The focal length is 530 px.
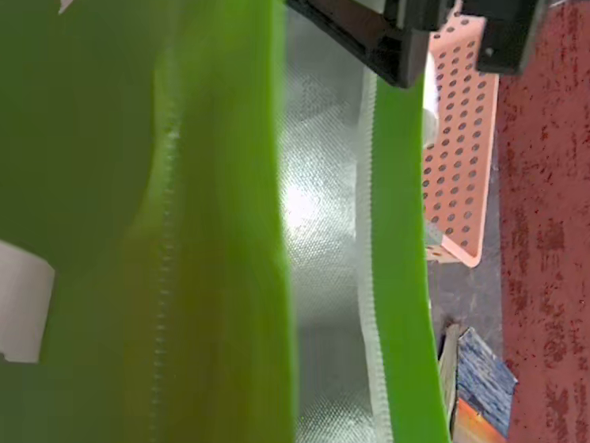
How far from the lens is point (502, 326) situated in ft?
2.63

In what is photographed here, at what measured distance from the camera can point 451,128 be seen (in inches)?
26.77

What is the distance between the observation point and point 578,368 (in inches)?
31.94

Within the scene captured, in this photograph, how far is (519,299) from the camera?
873 millimetres

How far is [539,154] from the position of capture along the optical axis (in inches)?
35.74

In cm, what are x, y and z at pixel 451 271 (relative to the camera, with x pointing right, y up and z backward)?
(17.3, -5.9, -73.3)

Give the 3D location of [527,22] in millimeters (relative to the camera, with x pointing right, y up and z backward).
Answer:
(63, 54, -189)

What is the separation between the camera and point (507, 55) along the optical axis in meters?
0.20

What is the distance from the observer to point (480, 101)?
0.67 metres

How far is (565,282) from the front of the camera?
846mm

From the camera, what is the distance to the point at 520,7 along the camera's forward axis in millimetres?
187
